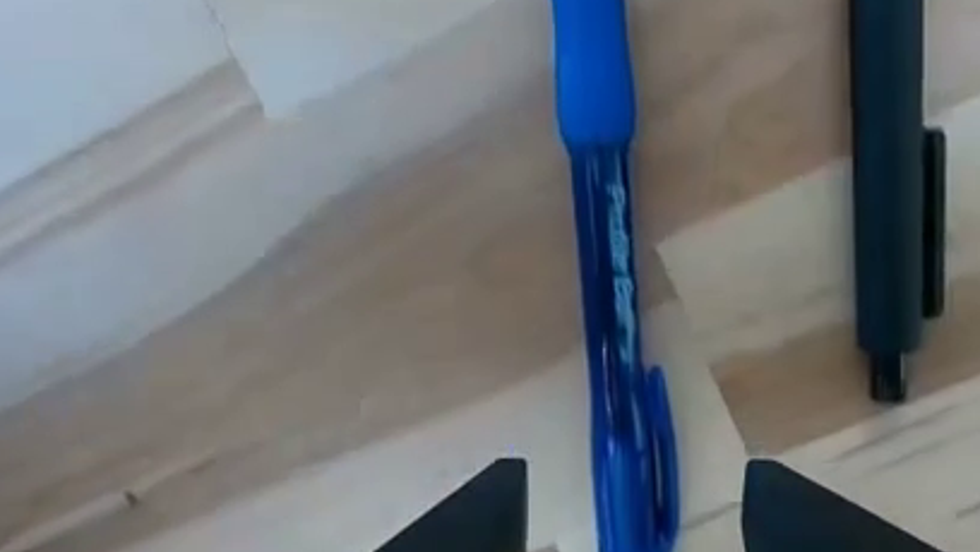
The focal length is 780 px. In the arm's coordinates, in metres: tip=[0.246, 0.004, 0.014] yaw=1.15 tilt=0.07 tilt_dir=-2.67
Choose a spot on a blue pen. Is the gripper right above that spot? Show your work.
Blue pen: pixel (596, 80)
Where the gripper would land: (645, 437)
Gap right in the image ~ -0.008 m
Gap up in the image ~ 0.058 m
Image right, in the arm's axes = (cos(yaw), sin(yaw)) = (cos(1.15), sin(1.15)) = (0.408, 0.913)
Image up, in the arm's axes = (-sin(yaw), cos(yaw)) = (-0.913, 0.408)
Move = gap right * image right + gap up * image up = -0.008 * (0.408, 0.913) + 0.058 * (-0.913, 0.408) = (-0.056, 0.016) m
New position = tip + move = (0.246, 0.004) + (-0.056, 0.016) = (0.190, 0.020) m
Distance to move = sqrt((-0.056)**2 + 0.016**2) = 0.058 m
Lined up (within 0.02 m)? 0.058 >= 0.02, so no
